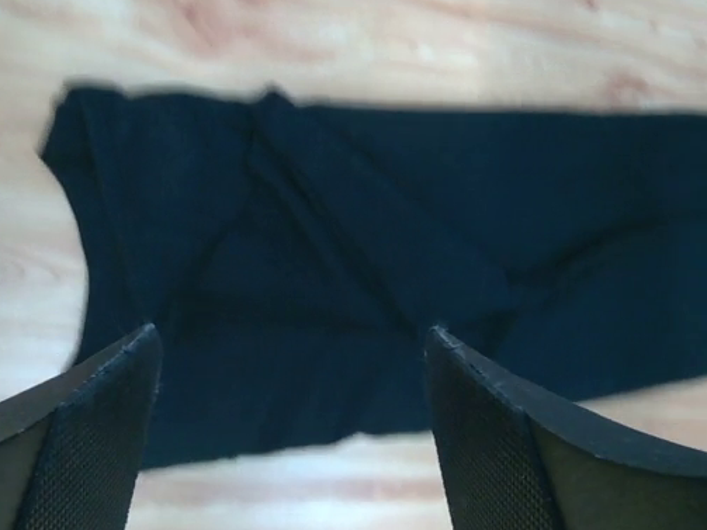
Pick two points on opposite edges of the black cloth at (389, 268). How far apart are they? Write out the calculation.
Real span ~ 20.3 cm
Endpoints: (389, 110), (389, 432)
Span in the image = 432 - 110 = 322 px
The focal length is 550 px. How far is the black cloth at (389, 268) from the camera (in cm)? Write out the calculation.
Depth = focal length * real span / span in the image = 550 * 20.3 / 322 = 34.7 cm
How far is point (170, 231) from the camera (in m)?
0.313
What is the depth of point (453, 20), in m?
0.372
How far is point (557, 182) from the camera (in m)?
0.378
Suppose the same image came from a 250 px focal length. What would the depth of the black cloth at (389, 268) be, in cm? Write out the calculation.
Depth = focal length * real span / span in the image = 250 * 20.3 / 322 = 15.8 cm
